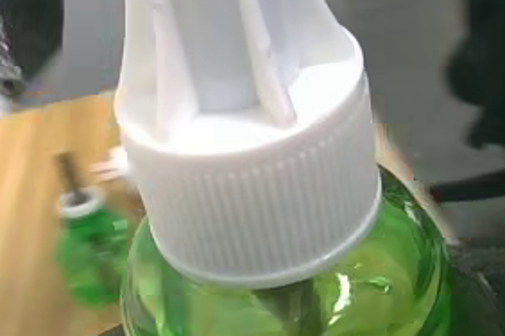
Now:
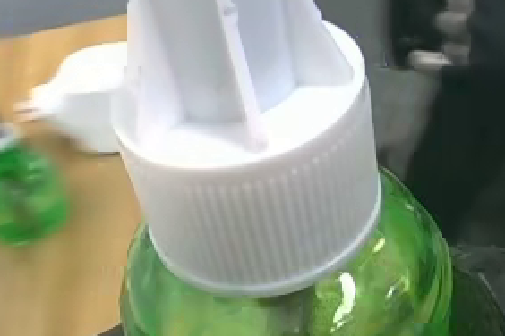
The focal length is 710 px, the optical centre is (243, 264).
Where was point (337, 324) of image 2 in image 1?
moved
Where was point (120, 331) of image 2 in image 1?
on the gripper
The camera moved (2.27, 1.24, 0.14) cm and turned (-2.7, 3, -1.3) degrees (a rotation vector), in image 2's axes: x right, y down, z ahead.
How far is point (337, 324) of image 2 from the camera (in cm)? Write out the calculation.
In image 1: it moved, so can't triangulate
Depth by eye ≈ 7.4 cm
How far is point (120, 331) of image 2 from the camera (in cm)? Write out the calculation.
In image 1: it moves with the camera, so can't triangulate
Depth by eye ≈ 9.0 cm
